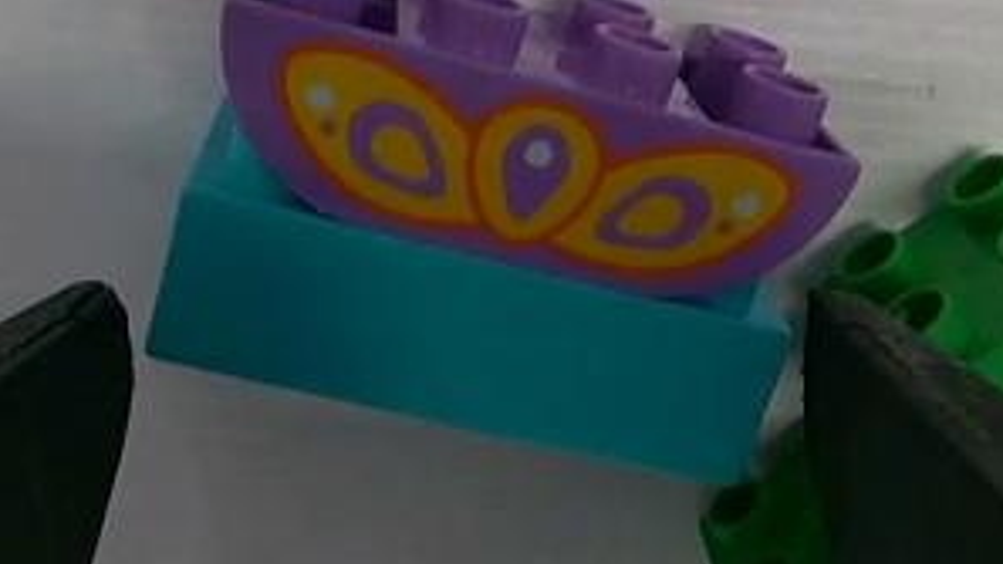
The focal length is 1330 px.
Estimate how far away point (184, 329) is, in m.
0.132
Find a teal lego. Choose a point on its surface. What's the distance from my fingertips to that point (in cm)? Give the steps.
Where the fingertips would meet: pixel (460, 321), depth ≈ 14.9 cm
Teal lego: pixel (288, 295), depth ≈ 13.1 cm
Ahead = object depth - fingertip depth = 13.1 - 14.9 = -1.8 cm
Right of the fingertips ≈ -1.6 cm
Down from the fingertips ≈ -0.5 cm
Distance = √(ahead² + right² + down²) = √((-1.8)² + (-1.6)² + (-0.5)²) = 2.5 cm
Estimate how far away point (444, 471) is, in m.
0.175
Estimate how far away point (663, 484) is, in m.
0.179
